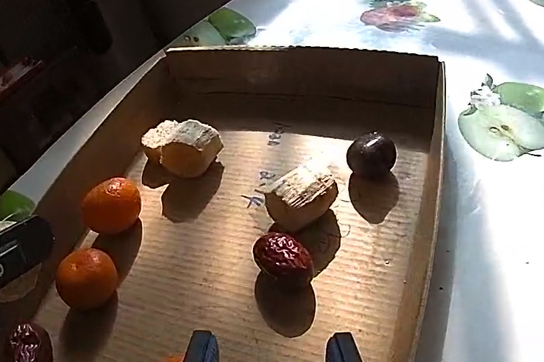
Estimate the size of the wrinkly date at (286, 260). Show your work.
Real size ≈ 3.0 cm
Endpoints: (259, 238), (310, 280)
Size in pixels = √((310 − 259)² + (280 − 238)²) = 66 px
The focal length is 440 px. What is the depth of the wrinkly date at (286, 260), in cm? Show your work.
Depth = focal length × real size ÷ size in pixels = 440 × 3.0 ÷ 66 = 20.0 cm
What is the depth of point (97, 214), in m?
0.233
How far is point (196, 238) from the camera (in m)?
0.235
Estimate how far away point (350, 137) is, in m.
0.259
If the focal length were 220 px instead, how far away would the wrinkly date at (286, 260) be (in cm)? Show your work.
Depth = focal length × real size ÷ size in pixels = 220 × 3.0 ÷ 66 = 10.0 cm
